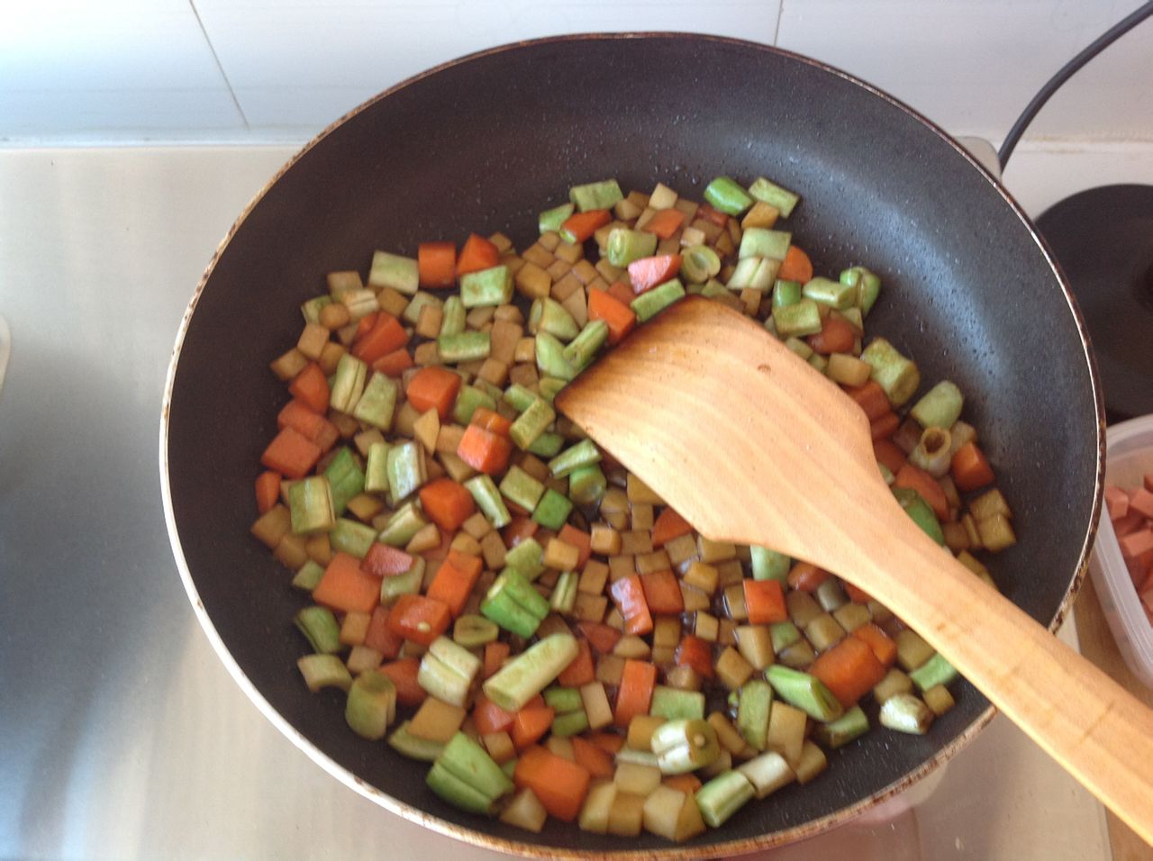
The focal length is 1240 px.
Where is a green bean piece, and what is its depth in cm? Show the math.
Location: (531, 671)
Opposite edges: (491, 700), (576, 638)
Size in the image = √((576 - 491)² + (700 - 638)²) = 105 px
Physical size ≈ 2.9 cm
Depth = focal length × physical size / size in the image = 1240 × 2.9 / 105 = 34.2 cm
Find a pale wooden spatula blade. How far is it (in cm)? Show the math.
Location: (728, 427)
Opposite edges: (598, 359), (894, 505)
Size in the image = √((894 - 598)² + (505 - 359)²) = 330 px
Physical size ≈ 9.2 cm
Depth = focal length × physical size / size in the image = 1240 × 9.2 / 330 = 34.6 cm
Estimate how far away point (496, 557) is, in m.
0.370
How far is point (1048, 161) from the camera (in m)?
0.444
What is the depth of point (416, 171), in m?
0.404
